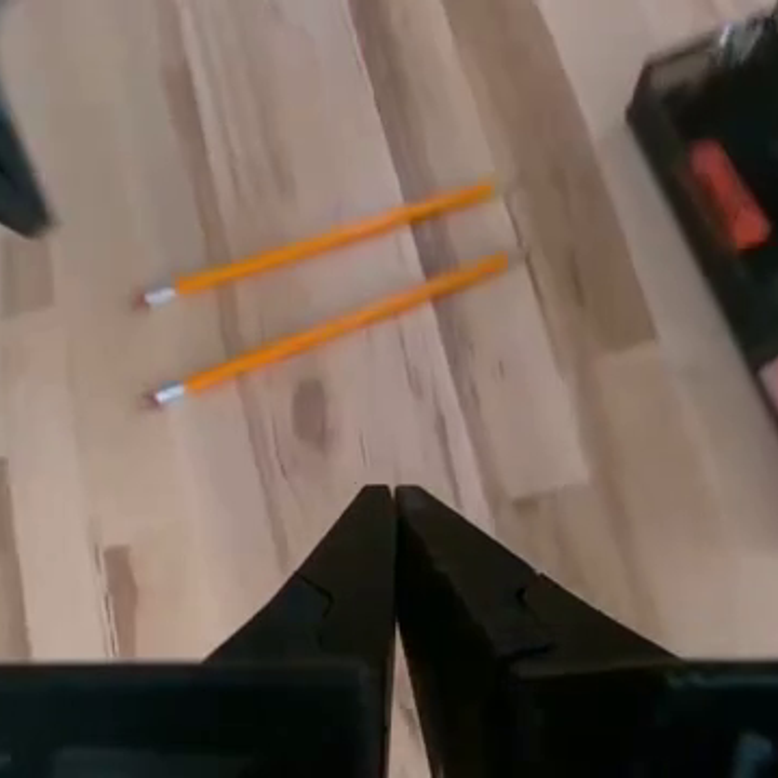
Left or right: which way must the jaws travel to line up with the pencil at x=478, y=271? right
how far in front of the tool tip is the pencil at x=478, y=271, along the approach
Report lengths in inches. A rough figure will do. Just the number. 8
